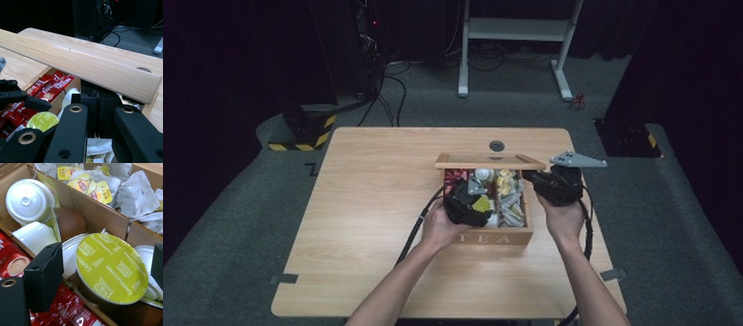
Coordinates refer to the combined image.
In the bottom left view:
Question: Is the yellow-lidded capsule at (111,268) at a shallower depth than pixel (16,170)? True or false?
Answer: true

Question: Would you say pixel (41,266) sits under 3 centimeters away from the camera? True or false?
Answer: false

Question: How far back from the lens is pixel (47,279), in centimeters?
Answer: 6.5 centimeters

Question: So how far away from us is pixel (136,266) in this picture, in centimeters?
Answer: 8.9 centimeters

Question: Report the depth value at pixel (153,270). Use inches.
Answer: 3.4 inches

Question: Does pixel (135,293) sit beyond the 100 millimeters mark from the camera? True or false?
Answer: false

